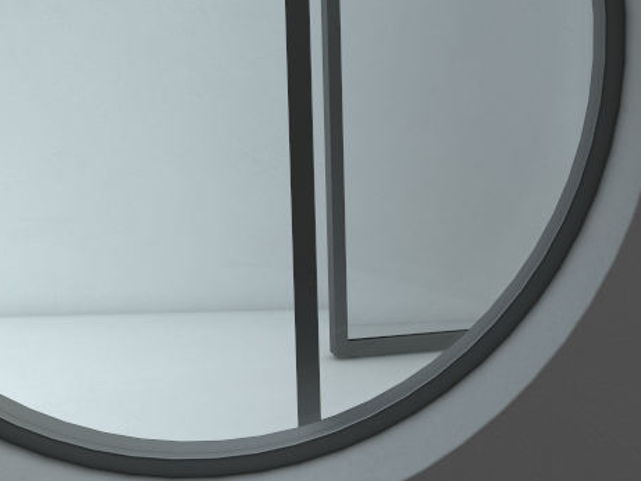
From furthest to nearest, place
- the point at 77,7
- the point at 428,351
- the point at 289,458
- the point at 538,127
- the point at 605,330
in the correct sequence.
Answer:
the point at 538,127 > the point at 428,351 > the point at 77,7 > the point at 289,458 > the point at 605,330

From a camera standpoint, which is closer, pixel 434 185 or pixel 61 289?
pixel 61 289

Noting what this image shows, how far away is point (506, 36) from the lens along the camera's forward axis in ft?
157

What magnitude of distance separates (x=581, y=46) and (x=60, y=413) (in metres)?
32.4

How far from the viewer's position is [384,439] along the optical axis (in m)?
2.06

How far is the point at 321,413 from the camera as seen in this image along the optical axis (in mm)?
37599

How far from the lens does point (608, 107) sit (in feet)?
6.61

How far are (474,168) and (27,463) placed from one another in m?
47.0

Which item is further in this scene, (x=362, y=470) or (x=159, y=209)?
(x=159, y=209)

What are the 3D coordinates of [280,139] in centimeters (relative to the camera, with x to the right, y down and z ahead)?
(-72, -181, 2223)

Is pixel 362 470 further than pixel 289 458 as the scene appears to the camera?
No

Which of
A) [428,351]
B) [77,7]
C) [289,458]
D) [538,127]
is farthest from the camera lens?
[538,127]

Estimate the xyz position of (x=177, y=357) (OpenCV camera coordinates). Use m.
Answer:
(-2.47, 2.03, 21.36)

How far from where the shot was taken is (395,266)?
4877 cm

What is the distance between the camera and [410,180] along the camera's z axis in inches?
1919

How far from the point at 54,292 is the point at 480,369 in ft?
67.2

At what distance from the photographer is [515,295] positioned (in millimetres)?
2076

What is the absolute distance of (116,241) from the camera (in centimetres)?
2209

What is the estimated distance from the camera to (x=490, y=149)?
4841cm

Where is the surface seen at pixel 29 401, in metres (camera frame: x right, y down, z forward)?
(-4.79, 2.65, 20.50)

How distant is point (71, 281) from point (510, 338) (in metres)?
20.5

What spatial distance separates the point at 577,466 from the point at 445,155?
1856 inches

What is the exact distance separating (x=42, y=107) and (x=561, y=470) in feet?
68.4
